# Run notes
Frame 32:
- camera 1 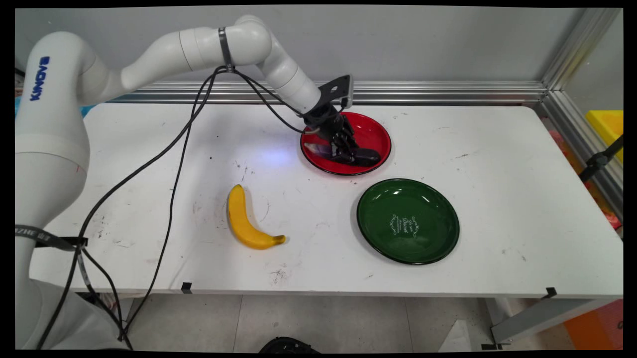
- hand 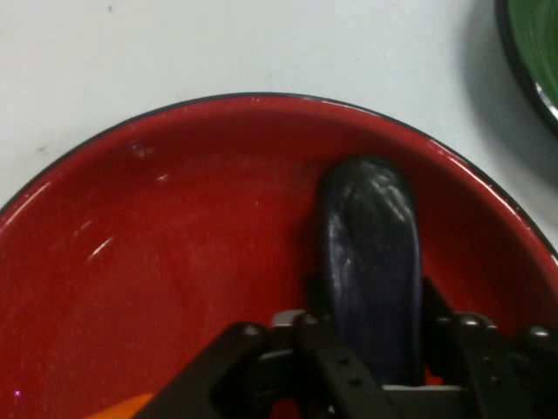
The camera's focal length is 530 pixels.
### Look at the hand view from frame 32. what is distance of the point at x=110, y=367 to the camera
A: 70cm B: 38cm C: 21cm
C: 21cm

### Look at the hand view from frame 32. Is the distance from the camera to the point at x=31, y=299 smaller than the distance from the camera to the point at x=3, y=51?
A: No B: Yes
B: Yes

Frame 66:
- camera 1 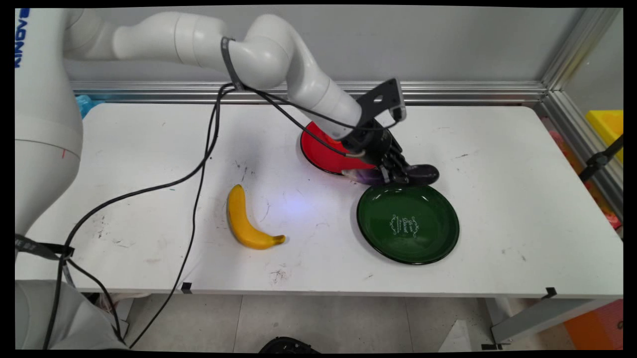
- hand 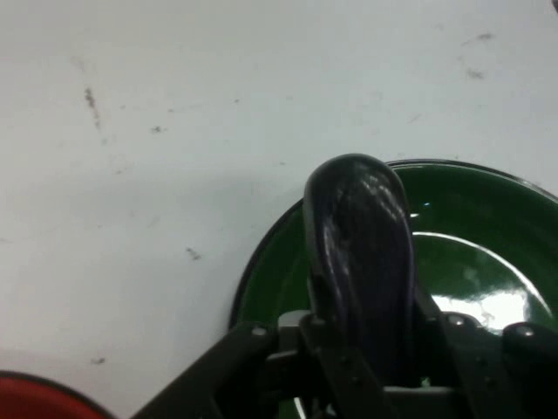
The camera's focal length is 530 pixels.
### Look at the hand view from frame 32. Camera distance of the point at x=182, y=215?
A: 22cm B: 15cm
A: 22cm

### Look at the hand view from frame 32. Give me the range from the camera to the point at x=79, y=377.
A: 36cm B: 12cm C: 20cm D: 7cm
C: 20cm

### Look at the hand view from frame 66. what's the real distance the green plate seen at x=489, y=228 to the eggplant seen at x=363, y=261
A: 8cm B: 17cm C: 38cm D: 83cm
B: 17cm

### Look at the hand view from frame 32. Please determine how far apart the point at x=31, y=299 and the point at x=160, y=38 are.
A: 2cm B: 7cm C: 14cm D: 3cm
C: 14cm

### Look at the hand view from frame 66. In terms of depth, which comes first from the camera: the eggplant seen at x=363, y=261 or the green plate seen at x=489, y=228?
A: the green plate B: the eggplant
B: the eggplant

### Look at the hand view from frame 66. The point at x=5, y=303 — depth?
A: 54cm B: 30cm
B: 30cm

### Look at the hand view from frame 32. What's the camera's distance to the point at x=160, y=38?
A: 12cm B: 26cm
B: 26cm

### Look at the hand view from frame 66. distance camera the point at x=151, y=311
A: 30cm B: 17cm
A: 30cm

